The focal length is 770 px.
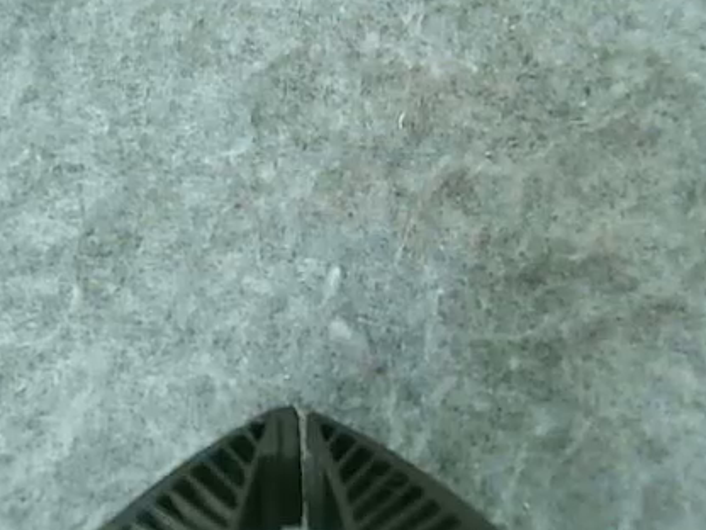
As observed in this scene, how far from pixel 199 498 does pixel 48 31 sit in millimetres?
130

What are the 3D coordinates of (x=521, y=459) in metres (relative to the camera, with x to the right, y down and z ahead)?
(0.036, 0.041, 0.163)

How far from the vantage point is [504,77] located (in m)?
0.185

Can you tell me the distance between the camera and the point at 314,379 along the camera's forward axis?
0.548ft

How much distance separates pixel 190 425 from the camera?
0.165 meters

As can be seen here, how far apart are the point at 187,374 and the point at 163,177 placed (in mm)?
46

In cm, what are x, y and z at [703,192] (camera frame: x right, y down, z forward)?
(7.9, -1.6, 17.9)

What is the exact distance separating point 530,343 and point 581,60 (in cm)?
6.9

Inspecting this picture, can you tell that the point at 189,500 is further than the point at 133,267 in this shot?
No

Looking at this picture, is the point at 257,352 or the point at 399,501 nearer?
the point at 399,501

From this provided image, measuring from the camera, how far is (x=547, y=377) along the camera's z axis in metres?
0.167

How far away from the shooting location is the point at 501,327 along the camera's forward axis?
0.557 feet

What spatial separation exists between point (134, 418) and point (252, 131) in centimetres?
7.1

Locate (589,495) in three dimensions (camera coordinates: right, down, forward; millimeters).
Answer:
(50, 48, 162)

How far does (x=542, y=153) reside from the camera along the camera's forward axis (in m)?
0.180

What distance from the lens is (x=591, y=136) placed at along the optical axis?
181mm

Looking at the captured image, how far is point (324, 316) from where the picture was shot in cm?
17.1

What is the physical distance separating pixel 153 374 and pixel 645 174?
120mm

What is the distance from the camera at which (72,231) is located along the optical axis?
0.575 ft

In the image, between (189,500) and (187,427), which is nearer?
(189,500)

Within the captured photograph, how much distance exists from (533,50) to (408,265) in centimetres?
6.1
